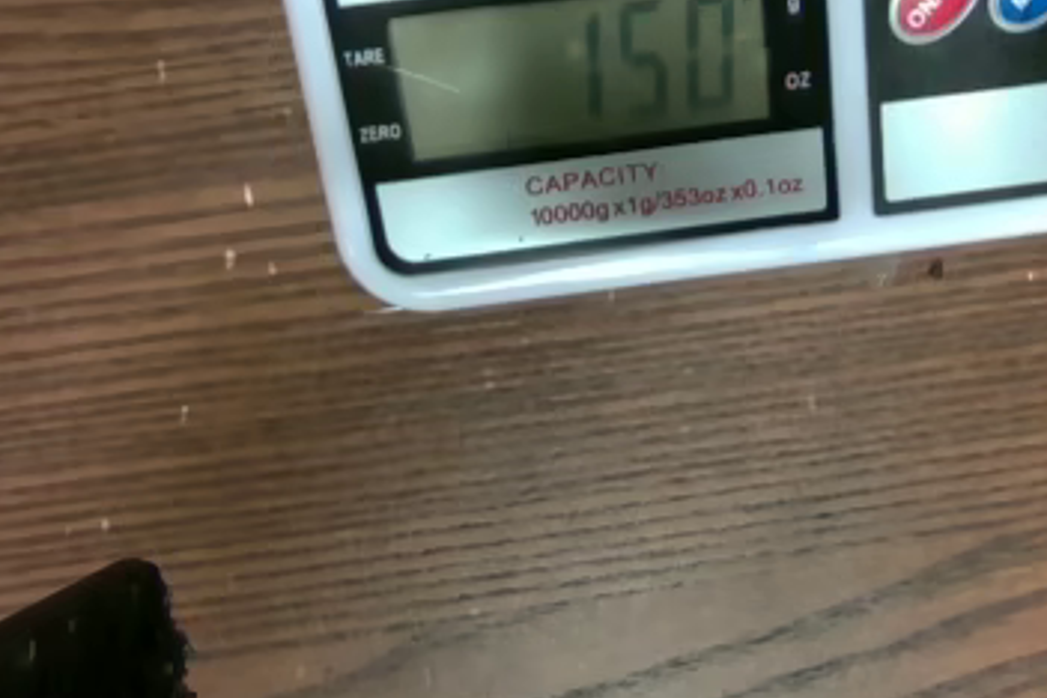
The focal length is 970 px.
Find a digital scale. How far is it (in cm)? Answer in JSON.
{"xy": [759, 4], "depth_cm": 13.4}
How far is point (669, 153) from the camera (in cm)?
14.0
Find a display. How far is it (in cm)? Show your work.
Pixel: (607, 67)
Endpoints: (400, 90), (765, 50)
Apparent size = sqrt((765 - 400)^2 + (90 - 50)^2) = 367 px
Real size ≈ 5.1 cm
Distance = focal length * real size / apparent size = 970 * 5.1 / 367 = 13.5 cm
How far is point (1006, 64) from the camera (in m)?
0.14
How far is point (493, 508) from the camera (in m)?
0.17
